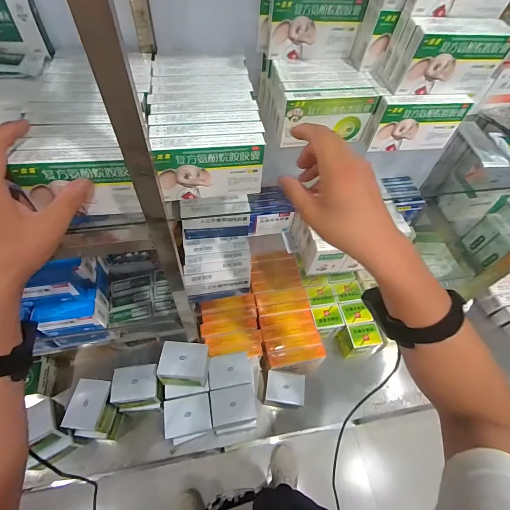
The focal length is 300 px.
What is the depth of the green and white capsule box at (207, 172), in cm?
36.3
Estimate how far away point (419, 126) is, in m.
0.44
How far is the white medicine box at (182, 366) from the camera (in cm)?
66.9
